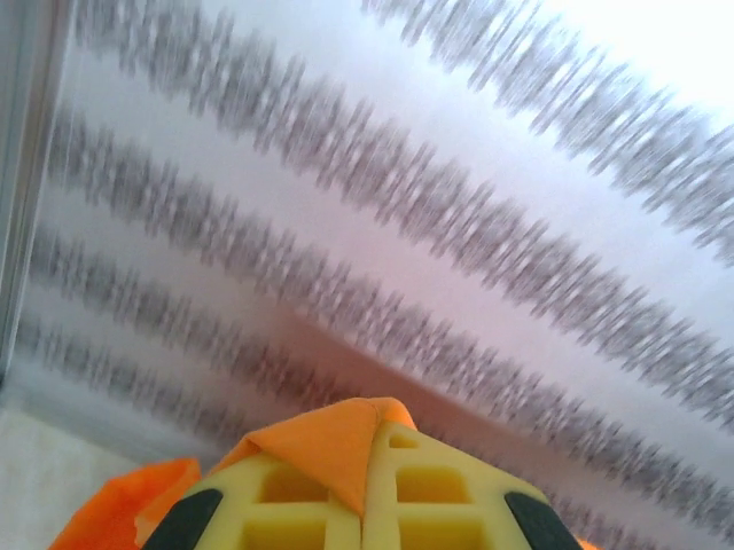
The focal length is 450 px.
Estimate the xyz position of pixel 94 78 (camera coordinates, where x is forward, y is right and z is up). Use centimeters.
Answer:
(36.1, -21.5, 16.2)

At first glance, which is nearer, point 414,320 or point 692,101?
point 692,101

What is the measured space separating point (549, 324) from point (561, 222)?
11.0 cm

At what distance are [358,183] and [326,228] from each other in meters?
0.05

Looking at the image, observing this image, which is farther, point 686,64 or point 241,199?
point 241,199

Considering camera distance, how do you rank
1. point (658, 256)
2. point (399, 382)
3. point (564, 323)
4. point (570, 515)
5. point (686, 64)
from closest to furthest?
point (686, 64) < point (658, 256) < point (564, 323) < point (399, 382) < point (570, 515)

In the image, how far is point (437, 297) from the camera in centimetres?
44.0

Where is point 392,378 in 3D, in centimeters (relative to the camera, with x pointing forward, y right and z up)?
(50.4, 3.7, -11.1)

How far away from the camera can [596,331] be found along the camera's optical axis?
440mm

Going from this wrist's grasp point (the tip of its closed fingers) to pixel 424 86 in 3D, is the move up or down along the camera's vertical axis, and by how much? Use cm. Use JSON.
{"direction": "up", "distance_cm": 18.0}

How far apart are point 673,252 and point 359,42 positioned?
1.042 ft

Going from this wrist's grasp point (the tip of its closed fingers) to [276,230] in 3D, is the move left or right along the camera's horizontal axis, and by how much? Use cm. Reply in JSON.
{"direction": "left", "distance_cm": 7.7}

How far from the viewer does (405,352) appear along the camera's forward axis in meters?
0.48

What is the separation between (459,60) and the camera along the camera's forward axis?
1.075ft

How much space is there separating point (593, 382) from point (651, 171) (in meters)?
0.23

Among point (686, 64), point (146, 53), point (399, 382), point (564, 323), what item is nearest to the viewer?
point (686, 64)

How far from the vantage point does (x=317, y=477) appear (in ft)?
0.23

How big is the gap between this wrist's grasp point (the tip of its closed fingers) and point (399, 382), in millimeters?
422

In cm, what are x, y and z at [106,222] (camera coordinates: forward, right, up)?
(43.6, -24.7, 5.5)

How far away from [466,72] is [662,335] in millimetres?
316

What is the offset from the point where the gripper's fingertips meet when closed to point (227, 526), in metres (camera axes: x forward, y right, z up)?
(-0.038, -0.017, 0.003)

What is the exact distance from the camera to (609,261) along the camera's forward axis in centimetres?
40.0

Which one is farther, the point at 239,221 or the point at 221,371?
the point at 221,371

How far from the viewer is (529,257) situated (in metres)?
0.41

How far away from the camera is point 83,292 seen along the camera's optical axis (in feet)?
1.60

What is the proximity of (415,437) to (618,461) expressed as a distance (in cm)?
57.2

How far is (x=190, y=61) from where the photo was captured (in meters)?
0.35
